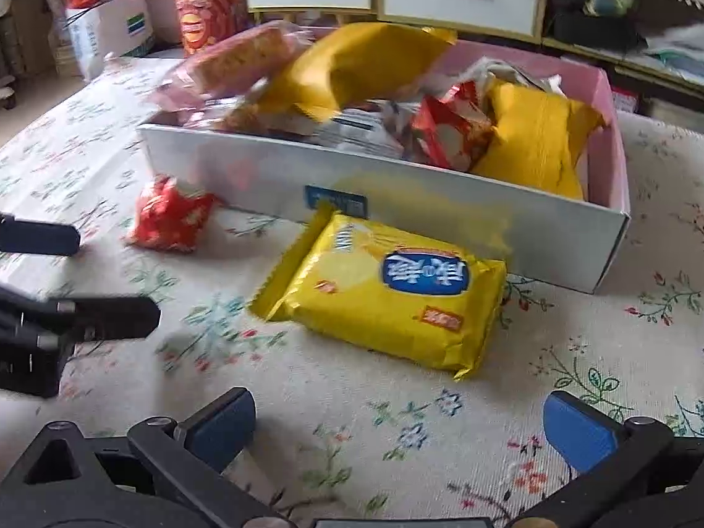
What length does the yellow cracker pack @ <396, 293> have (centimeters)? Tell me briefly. Measured end to end, the yellow cracker pack @ <396, 293> is approximately 8.6 cm.
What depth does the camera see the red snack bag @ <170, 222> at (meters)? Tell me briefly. Seen from the camera, the red snack bag @ <170, 222> lies at a depth of 0.189 m.
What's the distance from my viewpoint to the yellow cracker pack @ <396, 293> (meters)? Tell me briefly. In this image, the depth of the yellow cracker pack @ <396, 293> is roughly 0.166 m.
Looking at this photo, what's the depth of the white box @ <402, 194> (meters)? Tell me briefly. Relative to the camera, the white box @ <402, 194> sits at a depth of 0.191 m.
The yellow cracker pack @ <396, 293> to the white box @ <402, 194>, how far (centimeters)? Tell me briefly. The distance of the yellow cracker pack @ <396, 293> from the white box @ <402, 194> is about 4.8 cm.
